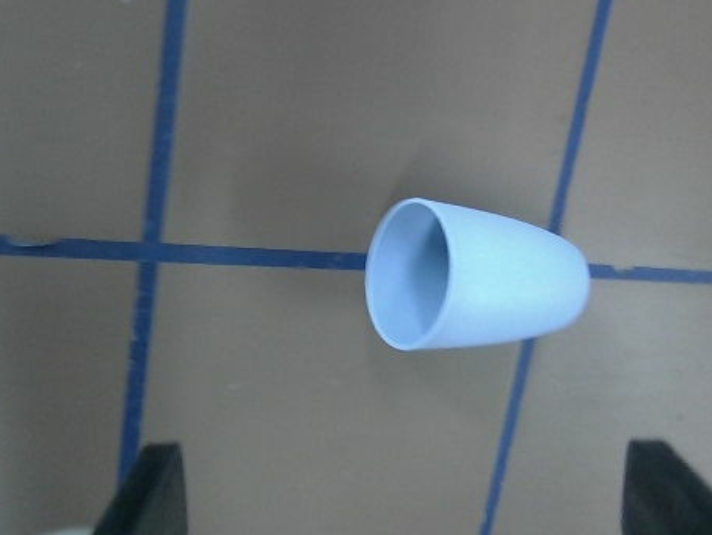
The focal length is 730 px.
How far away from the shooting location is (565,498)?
20.37 inches

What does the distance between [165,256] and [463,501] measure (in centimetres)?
25.7

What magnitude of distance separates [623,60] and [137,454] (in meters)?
0.359

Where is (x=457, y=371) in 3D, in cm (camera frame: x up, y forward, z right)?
(-6.4, 45.4, 6.2)

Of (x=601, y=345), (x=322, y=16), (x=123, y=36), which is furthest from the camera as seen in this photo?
(x=601, y=345)

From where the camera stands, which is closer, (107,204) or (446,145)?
(107,204)

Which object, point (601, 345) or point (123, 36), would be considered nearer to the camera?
point (123, 36)

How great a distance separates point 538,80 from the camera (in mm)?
424

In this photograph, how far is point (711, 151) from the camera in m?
0.486

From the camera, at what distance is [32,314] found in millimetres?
351

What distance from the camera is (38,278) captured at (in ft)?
1.142

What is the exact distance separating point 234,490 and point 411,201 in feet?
0.629

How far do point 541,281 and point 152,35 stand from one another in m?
0.225

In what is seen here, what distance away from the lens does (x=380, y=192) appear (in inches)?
15.92

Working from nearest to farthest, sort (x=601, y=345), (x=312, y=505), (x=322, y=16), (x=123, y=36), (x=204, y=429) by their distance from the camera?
(x=123, y=36), (x=322, y=16), (x=204, y=429), (x=312, y=505), (x=601, y=345)

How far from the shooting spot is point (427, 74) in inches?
15.65

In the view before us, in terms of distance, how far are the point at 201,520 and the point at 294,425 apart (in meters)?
0.074

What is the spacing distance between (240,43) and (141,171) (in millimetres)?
78

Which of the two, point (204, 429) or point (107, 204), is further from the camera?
point (204, 429)

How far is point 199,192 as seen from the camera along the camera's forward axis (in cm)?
36.7

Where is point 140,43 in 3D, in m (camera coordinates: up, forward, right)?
(0.104, 0.340, -0.100)

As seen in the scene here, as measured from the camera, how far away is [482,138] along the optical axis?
0.420 metres

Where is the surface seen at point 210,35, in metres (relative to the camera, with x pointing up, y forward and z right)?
(0.111, 0.351, -0.069)
